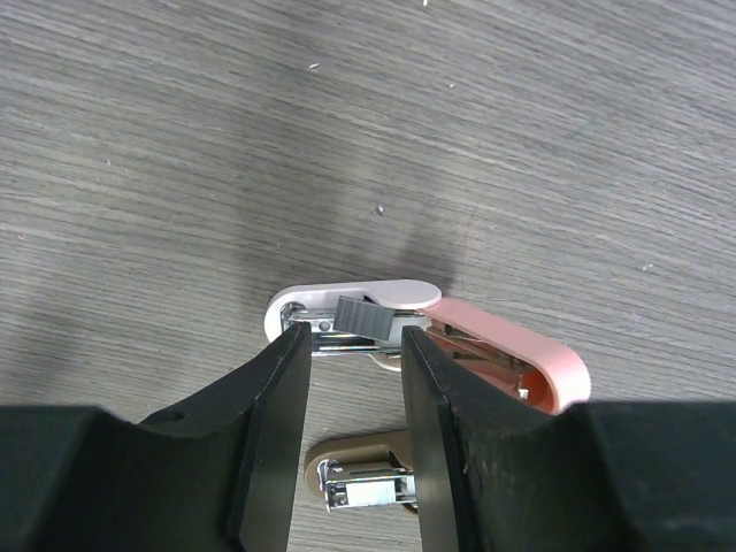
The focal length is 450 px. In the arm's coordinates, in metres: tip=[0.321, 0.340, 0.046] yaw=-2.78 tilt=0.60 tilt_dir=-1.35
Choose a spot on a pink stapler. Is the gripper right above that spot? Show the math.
Pink stapler: at (357, 316)
Spot straight below the gripper: (352, 321)
Offset right in the image: about 0.002 m
Offset up in the image: about 0.002 m
Image right, in the arm's axes = (cos(yaw), sin(yaw)) = (cos(-2.78), sin(-2.78)) = (-0.935, -0.354)
Image up, in the arm's axes = (-sin(yaw), cos(yaw)) = (0.354, -0.935)
Move = offset right * image right + offset up * image up = 0.002 * (-0.935, -0.354) + 0.002 * (0.354, -0.935) = (-0.001, -0.003) m
New position = tip + move = (0.321, 0.340) + (-0.001, -0.003) = (0.320, 0.337) m
Distance to move = sqrt((-0.001)^2 + (-0.003)^2) = 0.003 m
Lined up (within 0.02 m)? 0.003 < 0.02, so yes
